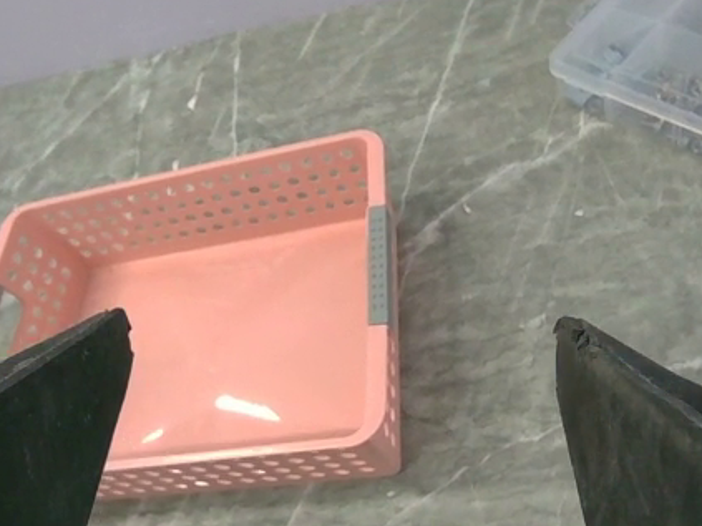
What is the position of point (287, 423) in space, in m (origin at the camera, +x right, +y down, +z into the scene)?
(-0.040, 0.103, 0.466)

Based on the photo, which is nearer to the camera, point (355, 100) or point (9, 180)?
point (355, 100)

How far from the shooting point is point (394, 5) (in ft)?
2.157

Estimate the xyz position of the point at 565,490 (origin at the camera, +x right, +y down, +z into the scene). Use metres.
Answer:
(0.116, 0.123, 0.391)

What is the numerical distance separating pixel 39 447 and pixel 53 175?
0.634 m

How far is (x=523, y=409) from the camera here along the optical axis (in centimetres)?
42.2

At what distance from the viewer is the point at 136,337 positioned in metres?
0.544

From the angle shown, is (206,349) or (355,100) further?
(355,100)

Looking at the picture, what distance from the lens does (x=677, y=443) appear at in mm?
90

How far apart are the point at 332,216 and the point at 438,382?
15.2 centimetres

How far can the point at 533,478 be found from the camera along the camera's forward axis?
0.399m

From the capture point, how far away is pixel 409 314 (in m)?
0.480

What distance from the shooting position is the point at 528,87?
55.2 centimetres

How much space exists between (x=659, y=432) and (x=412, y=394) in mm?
359

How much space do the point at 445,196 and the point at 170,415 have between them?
24.7 centimetres

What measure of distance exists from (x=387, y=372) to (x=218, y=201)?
0.214 metres

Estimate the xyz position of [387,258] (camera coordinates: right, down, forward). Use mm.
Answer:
(21, -3, 408)

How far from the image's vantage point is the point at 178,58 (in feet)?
2.383

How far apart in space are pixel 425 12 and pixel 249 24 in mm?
184

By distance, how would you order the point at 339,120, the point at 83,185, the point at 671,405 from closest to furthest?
the point at 671,405, the point at 339,120, the point at 83,185

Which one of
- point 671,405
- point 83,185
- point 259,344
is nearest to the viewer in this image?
point 671,405

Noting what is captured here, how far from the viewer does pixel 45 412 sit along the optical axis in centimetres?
11.3

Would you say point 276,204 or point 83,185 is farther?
point 83,185
